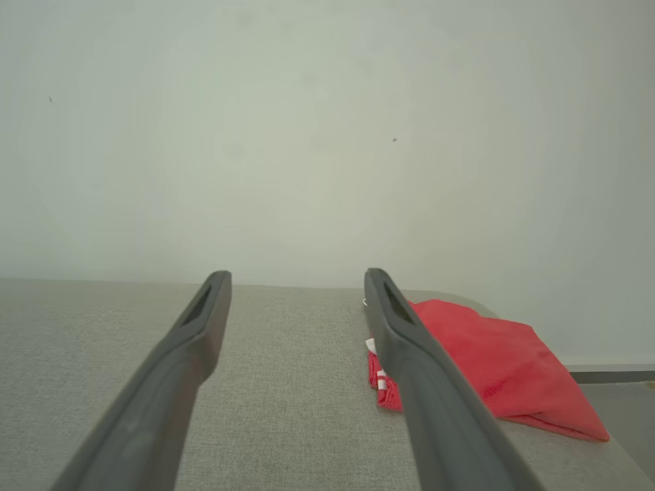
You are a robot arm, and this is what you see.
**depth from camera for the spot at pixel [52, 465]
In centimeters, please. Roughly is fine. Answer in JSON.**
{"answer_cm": 20}

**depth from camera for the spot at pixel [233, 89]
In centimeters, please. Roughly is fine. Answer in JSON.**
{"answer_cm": 55}

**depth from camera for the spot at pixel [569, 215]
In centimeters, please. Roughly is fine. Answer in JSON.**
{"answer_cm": 66}

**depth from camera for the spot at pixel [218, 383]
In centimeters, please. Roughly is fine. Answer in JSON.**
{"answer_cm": 29}

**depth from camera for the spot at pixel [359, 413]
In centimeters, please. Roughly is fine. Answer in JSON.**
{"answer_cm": 28}

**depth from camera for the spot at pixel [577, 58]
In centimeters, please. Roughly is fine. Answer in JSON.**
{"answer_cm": 58}

